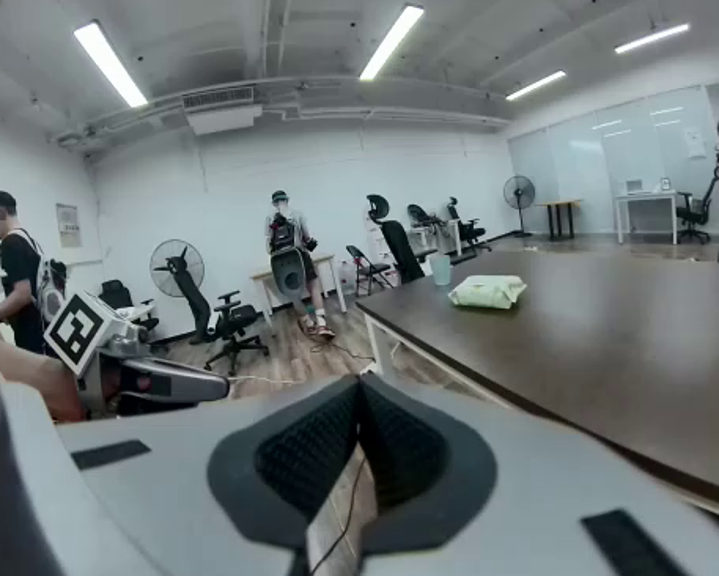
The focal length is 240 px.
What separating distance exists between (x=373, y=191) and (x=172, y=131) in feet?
11.097

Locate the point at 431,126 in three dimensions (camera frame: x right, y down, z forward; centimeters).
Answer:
(146.2, -318.9, 396.4)

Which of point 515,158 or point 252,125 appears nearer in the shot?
point 252,125

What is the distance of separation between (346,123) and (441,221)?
7.840 feet

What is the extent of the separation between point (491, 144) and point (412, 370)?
18.231 feet

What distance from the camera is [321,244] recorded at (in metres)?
3.623

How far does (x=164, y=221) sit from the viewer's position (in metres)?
2.738

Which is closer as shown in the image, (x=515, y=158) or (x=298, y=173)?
(x=298, y=173)

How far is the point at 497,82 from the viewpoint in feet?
11.292

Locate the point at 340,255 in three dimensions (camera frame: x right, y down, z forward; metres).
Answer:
(-0.303, -0.513, 3.753)

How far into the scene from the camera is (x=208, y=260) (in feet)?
10.033

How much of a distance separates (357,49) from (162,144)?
3.239m

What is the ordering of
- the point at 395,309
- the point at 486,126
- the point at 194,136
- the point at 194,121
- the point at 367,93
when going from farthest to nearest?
1. the point at 486,126
2. the point at 367,93
3. the point at 194,136
4. the point at 194,121
5. the point at 395,309

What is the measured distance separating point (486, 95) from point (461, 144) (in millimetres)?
1138

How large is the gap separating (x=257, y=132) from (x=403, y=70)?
2842mm

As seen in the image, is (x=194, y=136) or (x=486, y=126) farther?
(x=486, y=126)

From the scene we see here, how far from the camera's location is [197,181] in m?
2.823

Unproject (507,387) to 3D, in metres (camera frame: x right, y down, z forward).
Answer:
(0.221, 0.156, 0.316)

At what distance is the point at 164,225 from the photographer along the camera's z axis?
2747 mm

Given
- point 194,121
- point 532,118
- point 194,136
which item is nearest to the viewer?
point 194,121

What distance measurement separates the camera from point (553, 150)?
3.548m

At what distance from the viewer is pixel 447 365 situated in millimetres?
451

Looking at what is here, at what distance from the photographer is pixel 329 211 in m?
3.590
